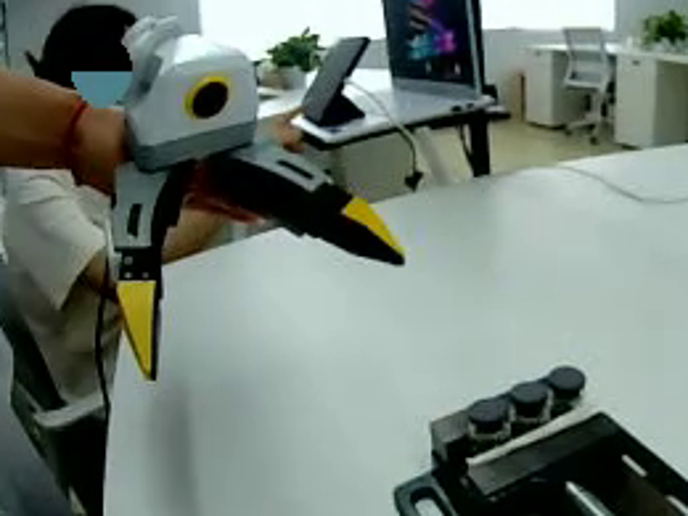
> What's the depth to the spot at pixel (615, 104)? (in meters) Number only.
3.61
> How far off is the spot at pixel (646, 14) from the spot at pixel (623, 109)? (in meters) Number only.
1.77
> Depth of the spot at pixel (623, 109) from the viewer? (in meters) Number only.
3.42
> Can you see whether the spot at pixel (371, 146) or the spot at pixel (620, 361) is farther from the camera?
spot at pixel (371, 146)
